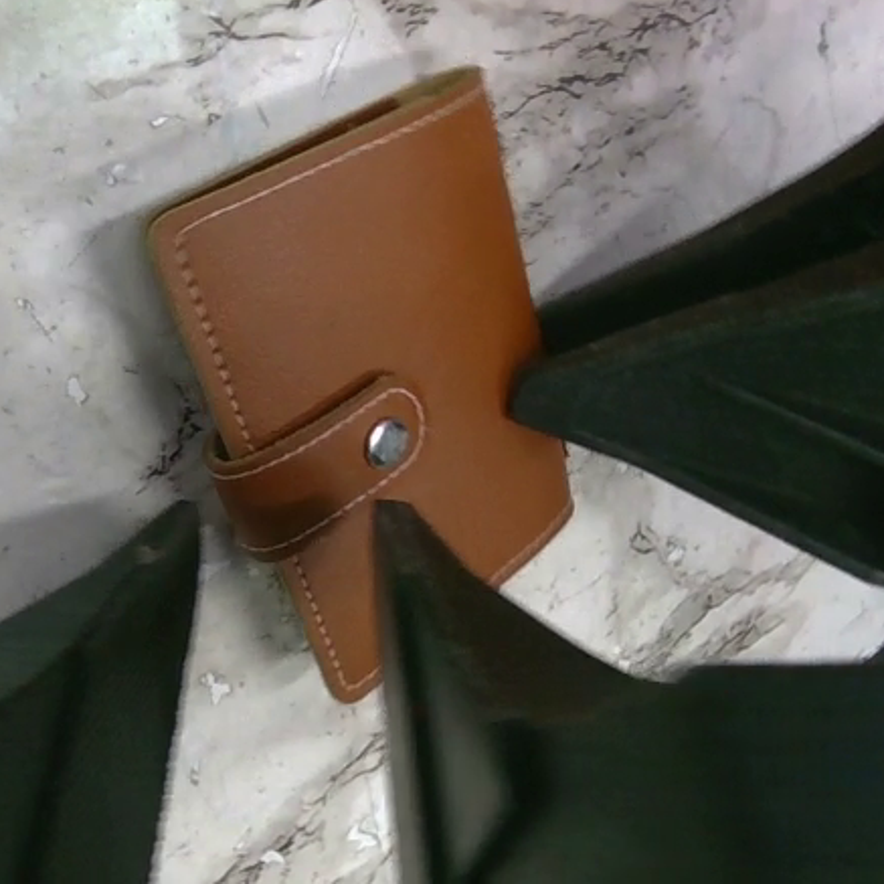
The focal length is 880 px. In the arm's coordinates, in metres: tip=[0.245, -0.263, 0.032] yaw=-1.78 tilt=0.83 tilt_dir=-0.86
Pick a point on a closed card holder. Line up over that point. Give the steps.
Closed card holder: at (352, 359)
Spot straight below the gripper: (257, 503)
Gap right in the image ~ 0.020 m
Gap up in the image ~ 0.024 m
Image right, in the arm's axes = (cos(yaw), sin(yaw)) = (cos(-1.78), sin(-1.78)) = (-0.208, -0.978)
Image up, in the arm's axes = (-sin(yaw), cos(yaw)) = (0.978, -0.208)
Move = gap right * image right + gap up * image up = 0.020 * (-0.208, -0.978) + 0.024 * (0.978, -0.208) = (0.019, -0.025) m
New position = tip + move = (0.245, -0.263) + (0.019, -0.025) = (0.264, -0.288) m
Length of the move = sqrt(0.019**2 + (-0.025)**2) = 0.031 m
Lined up to begin with (within 0.02 m)? 0.031 >= 0.02, so no
